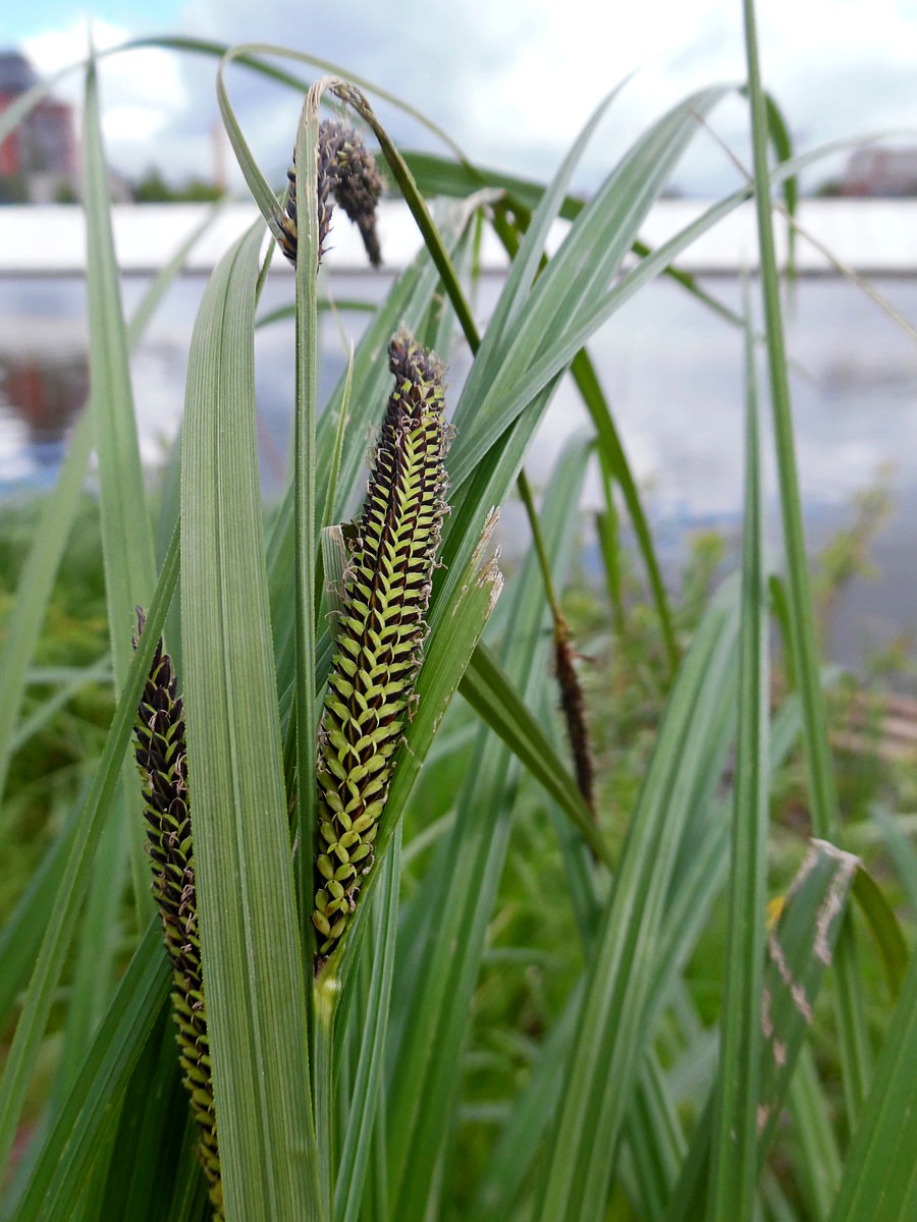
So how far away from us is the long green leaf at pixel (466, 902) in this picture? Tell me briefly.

13.6 cm, roughly.

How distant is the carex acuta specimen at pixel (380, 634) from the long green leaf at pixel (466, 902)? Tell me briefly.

About 6.9 cm, straight-line.

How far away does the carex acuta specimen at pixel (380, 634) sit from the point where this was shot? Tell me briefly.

The carex acuta specimen at pixel (380, 634) sits about 7.7 cm away.

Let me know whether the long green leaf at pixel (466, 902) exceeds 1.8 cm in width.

no

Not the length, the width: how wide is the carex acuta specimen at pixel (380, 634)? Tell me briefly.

Roughly 0.6 cm.

